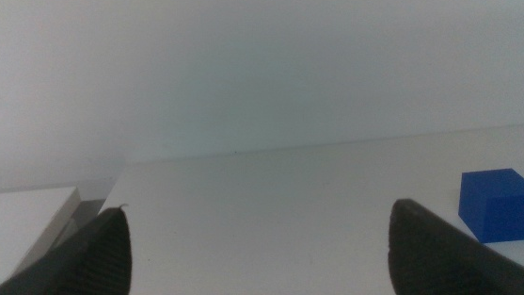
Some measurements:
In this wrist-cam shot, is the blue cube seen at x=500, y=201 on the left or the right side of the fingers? right
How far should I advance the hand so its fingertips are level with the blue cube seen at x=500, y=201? 23.2 cm
